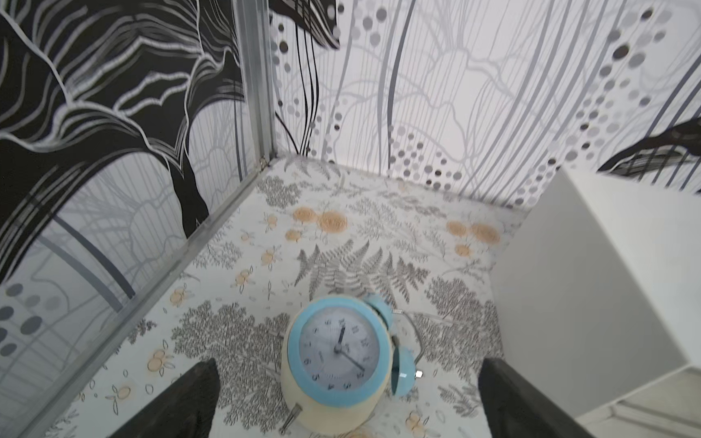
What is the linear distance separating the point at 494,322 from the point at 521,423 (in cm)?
25.9

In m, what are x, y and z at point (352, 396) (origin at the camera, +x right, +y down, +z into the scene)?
(0.001, 0.111, 0.184)

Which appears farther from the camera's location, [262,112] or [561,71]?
[262,112]

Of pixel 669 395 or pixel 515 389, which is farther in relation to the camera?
pixel 669 395

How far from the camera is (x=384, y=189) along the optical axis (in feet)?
1.510

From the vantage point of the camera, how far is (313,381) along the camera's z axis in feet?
0.607

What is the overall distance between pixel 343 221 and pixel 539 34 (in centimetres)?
33.6

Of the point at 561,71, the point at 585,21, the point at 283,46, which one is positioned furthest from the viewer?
the point at 283,46

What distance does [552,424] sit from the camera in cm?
6.6

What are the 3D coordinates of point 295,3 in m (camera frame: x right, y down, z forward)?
(-0.078, -0.284, 0.382)

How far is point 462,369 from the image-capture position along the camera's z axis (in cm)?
26.1

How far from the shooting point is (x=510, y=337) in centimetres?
27.3

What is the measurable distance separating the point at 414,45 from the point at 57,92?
1.269ft

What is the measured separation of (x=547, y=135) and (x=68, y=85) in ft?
1.831

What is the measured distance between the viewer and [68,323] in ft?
0.827

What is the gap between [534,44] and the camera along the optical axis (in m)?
0.357

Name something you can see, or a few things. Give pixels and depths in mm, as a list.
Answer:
- alarm clock (339,361): 199 mm

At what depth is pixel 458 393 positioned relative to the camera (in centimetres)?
24.6
